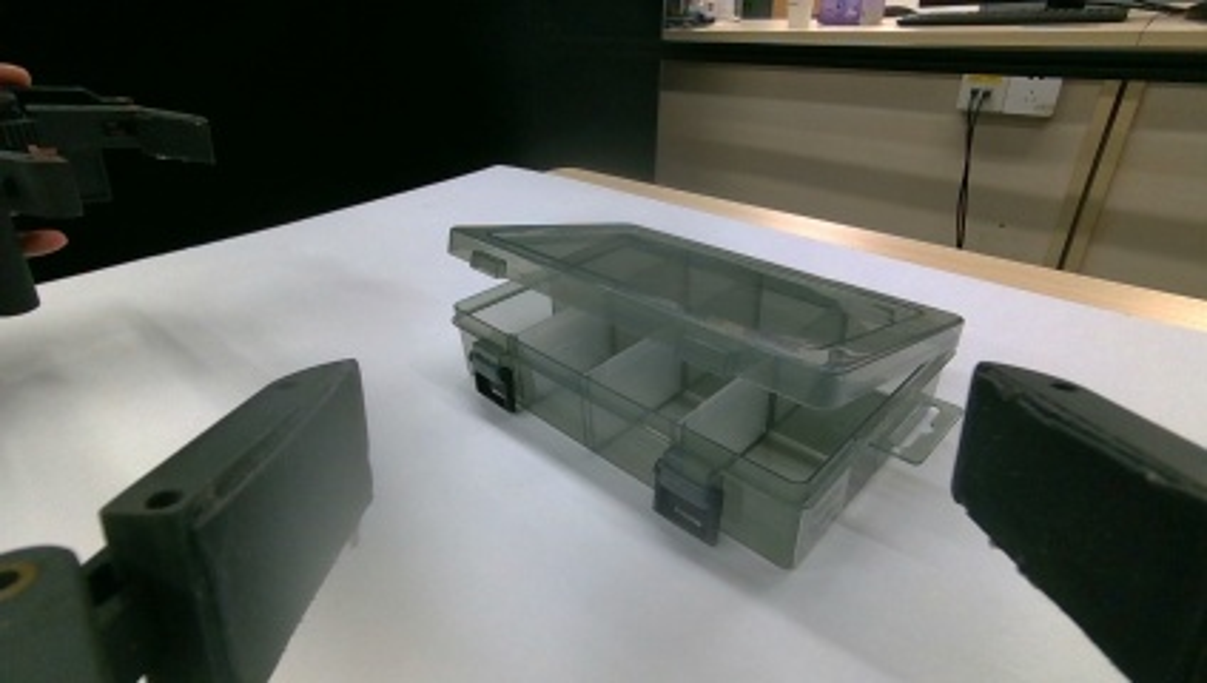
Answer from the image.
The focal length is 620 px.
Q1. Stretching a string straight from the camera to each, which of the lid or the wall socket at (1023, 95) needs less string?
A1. the lid

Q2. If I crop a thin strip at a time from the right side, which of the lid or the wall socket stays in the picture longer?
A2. the lid

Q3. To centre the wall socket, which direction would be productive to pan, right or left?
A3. right

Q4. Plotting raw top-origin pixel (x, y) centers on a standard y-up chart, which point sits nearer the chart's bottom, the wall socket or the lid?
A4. the wall socket

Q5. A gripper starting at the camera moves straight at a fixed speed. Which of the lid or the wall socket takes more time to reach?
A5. the wall socket

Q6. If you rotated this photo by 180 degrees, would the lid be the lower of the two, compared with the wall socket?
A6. no

